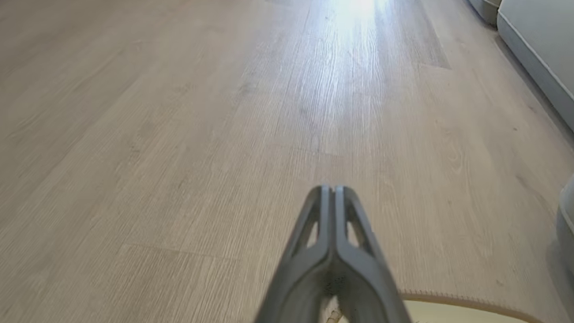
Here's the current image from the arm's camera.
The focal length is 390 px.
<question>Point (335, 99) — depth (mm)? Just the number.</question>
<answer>1042</answer>
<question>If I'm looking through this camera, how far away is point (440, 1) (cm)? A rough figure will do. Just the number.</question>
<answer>187</answer>
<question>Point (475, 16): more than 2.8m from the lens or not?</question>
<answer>No.</answer>
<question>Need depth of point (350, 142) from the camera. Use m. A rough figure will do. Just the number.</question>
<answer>0.90</answer>
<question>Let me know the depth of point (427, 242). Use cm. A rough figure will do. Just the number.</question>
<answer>69</answer>
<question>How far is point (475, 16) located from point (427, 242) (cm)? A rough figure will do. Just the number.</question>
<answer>156</answer>
